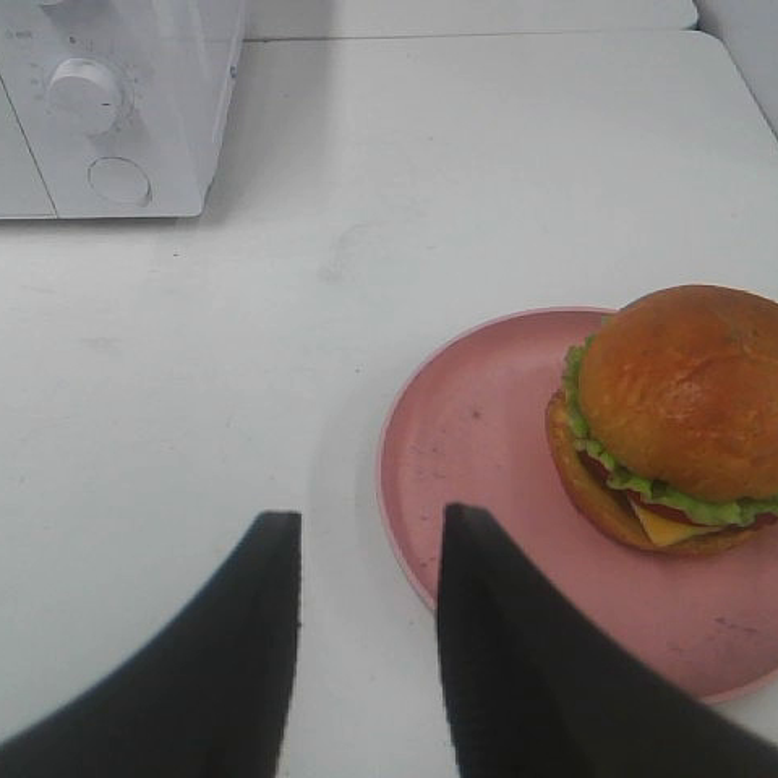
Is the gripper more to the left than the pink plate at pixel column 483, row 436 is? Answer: yes
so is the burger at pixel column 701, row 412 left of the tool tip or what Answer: no
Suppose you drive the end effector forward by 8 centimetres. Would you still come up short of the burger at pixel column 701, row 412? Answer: yes
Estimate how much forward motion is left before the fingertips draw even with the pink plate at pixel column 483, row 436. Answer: 27.9 centimetres
